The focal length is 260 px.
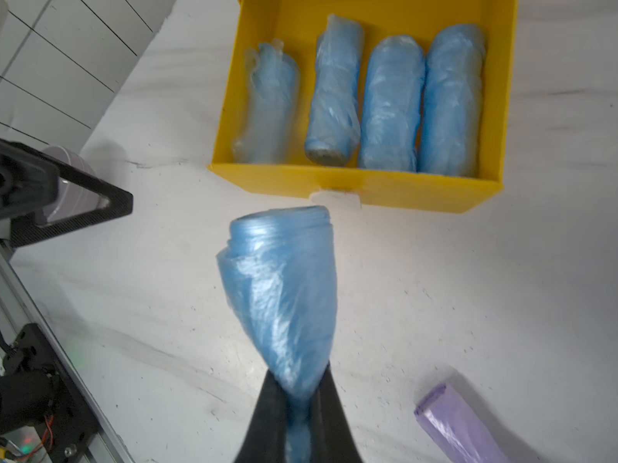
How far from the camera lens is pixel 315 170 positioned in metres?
0.163

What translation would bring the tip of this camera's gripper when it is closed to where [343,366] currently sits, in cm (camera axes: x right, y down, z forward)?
(3.7, 7.4, 16.4)

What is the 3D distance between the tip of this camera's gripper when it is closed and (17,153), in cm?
13.6

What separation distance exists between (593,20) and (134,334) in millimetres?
605

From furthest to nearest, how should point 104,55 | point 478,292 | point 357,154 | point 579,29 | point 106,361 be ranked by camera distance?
point 104,55
point 106,361
point 579,29
point 478,292
point 357,154

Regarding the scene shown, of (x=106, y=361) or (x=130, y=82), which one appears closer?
(x=106, y=361)

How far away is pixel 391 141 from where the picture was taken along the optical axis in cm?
18.8

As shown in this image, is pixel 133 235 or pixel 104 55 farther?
pixel 104 55

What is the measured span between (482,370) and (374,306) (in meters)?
0.101

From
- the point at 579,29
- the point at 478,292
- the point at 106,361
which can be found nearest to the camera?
the point at 478,292

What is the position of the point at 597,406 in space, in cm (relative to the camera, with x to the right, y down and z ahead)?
(22.3, 12.6, 21.0)

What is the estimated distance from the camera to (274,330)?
78 mm

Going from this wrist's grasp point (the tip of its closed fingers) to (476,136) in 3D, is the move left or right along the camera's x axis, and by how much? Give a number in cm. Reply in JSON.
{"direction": "right", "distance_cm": 11.0}

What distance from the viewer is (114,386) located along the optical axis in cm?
31.9

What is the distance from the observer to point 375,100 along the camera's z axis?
0.196 metres

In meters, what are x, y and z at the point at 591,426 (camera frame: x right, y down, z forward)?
(0.217, 0.140, 0.208)

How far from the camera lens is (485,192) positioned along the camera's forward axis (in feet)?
0.510

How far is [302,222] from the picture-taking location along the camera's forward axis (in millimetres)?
82

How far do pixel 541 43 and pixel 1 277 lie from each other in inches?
31.86

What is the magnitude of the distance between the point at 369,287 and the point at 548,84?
0.260m

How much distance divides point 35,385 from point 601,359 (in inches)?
22.99

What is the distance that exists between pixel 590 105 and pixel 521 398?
0.849 ft

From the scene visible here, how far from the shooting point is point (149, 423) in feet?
0.974

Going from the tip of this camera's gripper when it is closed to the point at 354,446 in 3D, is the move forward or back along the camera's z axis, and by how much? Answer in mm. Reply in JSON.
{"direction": "back", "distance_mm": 34}

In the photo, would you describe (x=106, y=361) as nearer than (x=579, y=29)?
No

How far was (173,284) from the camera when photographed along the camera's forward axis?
32.8 cm

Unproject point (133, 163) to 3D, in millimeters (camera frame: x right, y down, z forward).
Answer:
(-273, -99, 392)
